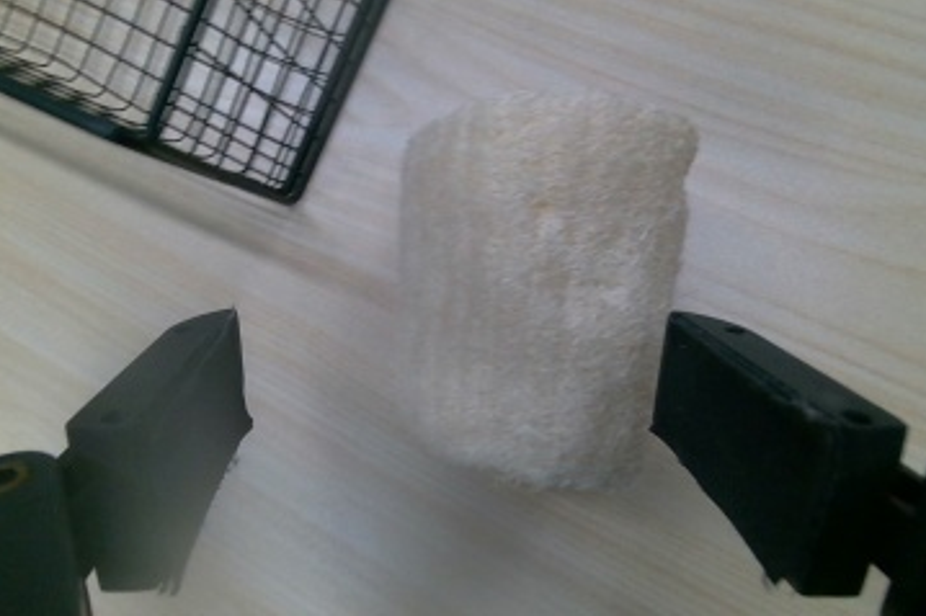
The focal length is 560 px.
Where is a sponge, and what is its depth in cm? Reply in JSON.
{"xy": [542, 284], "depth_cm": 10.9}
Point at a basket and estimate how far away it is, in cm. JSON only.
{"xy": [243, 76], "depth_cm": 18.7}
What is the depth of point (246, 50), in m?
0.19
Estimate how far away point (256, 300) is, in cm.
18.7
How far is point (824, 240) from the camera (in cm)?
15.0
